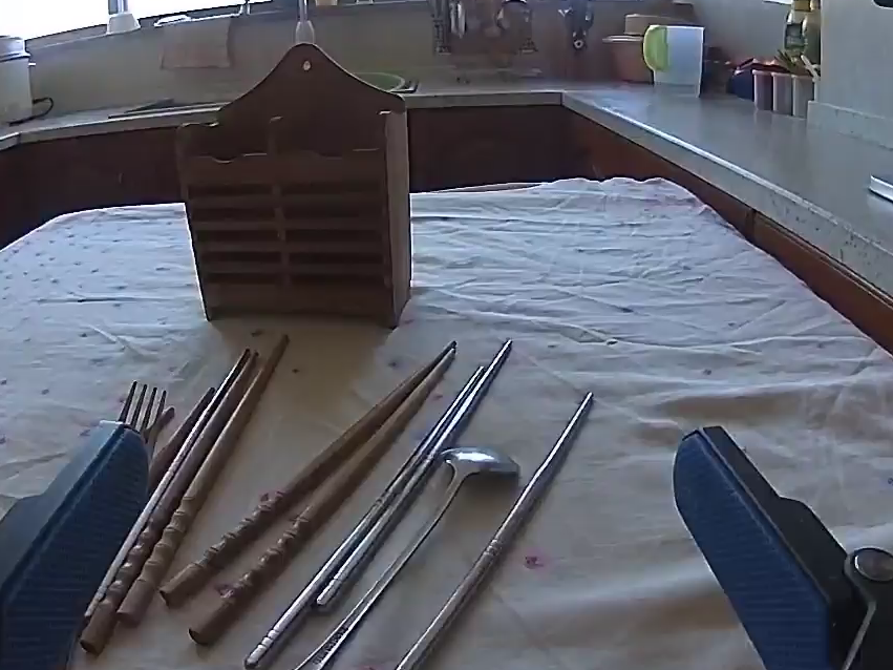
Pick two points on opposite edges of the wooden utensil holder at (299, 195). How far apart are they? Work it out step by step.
Physical size ≈ 19.3 cm
Edges: (290, 48), (296, 316)
Size in the image = √((296 − 290)² + (316 − 48)²) = 268 px
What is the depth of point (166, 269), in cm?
55.9
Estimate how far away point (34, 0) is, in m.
2.119
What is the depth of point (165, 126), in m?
1.514
